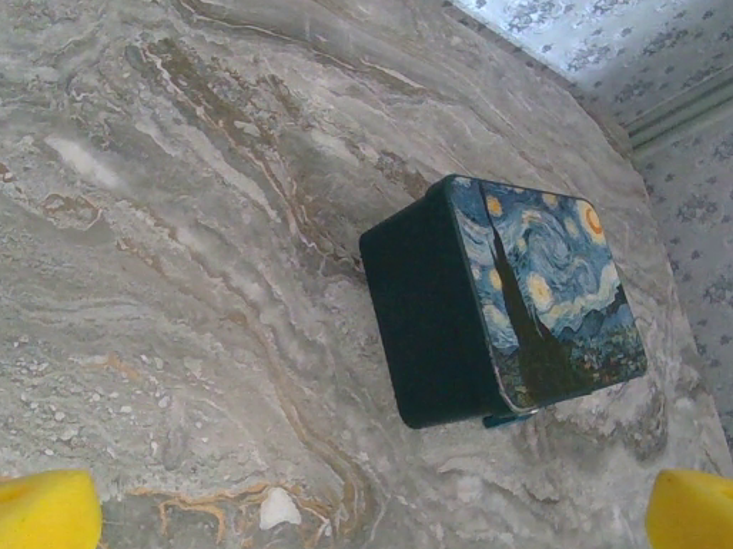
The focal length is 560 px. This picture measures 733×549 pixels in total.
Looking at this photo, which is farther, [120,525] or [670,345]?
[670,345]

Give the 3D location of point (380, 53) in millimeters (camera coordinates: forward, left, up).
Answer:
(434, -10, 169)

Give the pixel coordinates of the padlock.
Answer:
(511, 415)

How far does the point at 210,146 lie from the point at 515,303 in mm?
182

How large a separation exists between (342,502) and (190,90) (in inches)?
9.04

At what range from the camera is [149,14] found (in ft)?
0.992

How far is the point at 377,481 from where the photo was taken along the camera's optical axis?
29.2cm

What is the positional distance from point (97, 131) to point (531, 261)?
23.6 centimetres

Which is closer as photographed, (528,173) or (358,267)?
(358,267)

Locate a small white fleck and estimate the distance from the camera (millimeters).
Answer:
[278,508], 252 millimeters

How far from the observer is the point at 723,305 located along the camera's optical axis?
701 mm

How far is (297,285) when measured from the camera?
30.3cm

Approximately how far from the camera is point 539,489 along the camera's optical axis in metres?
0.377

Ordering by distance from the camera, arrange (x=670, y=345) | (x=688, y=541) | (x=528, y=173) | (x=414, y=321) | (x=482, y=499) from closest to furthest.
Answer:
(x=688, y=541)
(x=414, y=321)
(x=482, y=499)
(x=528, y=173)
(x=670, y=345)

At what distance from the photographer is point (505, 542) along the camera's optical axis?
0.338m

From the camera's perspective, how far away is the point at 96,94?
0.869ft

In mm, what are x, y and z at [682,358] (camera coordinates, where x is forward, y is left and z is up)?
(616, -351, -94)

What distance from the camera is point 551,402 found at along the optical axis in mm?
290

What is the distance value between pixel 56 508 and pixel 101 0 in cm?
28.2
